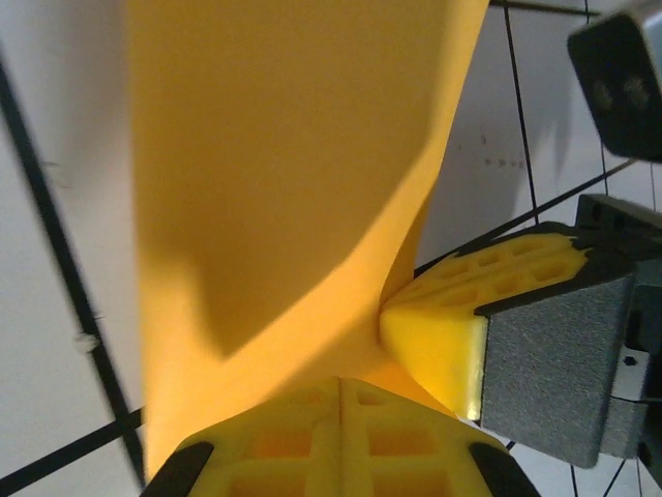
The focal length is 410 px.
**Given pixel (324, 147) and pixel (174, 278), return the one farther from the camera.
a) pixel (324, 147) b) pixel (174, 278)**
a

**how far past pixel (173, 203) is pixel (647, 214), depth-wise
a) 15 cm b) 3 cm c) 7 cm**
b

**quick q: pixel (189, 129) farther from cam than pixel (387, 28)?
a) Yes b) No**
b

**Camera distance of the paper located at (279, 186)?
a) 4 cm b) 6 cm c) 11 cm d) 2 cm**
c

**More than 20 cm between the camera and pixel (139, 24)?
a) Yes b) No**
b

**Quick check: how far is the paper located at (279, 186) from pixel (189, 129)?
a) 3 cm b) 5 cm**
a

